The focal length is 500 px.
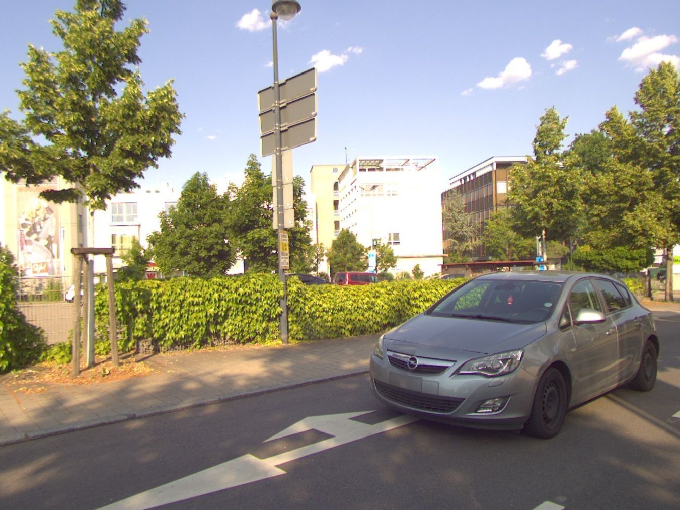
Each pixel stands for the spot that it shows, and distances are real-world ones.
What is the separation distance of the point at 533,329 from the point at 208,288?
530cm

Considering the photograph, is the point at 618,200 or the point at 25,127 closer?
the point at 25,127

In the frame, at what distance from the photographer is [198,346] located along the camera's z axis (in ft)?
27.1

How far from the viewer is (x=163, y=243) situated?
24795 mm

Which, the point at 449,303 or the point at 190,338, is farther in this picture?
the point at 190,338

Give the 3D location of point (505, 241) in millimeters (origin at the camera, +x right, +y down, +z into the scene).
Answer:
(23173, -1812, 72654)

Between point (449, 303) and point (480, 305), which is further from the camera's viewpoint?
point (480, 305)

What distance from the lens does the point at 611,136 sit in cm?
2278

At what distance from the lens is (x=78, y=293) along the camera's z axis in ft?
20.0

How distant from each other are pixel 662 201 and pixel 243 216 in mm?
16346

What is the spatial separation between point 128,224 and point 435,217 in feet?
142

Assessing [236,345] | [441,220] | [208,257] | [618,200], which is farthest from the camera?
[441,220]

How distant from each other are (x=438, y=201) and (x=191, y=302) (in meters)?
70.7

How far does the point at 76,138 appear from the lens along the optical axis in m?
6.08

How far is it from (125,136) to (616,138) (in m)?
22.5

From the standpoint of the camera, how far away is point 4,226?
185 ft

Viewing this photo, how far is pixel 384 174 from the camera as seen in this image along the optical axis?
7517 centimetres

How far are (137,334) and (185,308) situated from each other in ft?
2.70

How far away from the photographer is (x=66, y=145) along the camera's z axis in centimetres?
646

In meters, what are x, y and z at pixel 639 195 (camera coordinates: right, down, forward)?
(12.63, -2.40, 22.35)

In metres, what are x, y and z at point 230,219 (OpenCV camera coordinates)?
(-4.09, -1.26, 18.39)

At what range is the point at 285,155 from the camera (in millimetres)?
9332

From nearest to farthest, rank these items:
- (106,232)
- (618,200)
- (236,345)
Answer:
(236,345)
(618,200)
(106,232)
